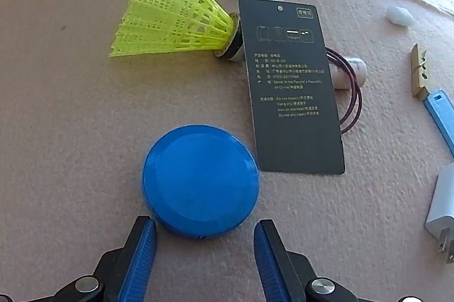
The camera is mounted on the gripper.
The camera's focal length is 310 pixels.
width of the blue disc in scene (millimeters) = 46
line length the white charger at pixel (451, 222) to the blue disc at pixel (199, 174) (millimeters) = 148
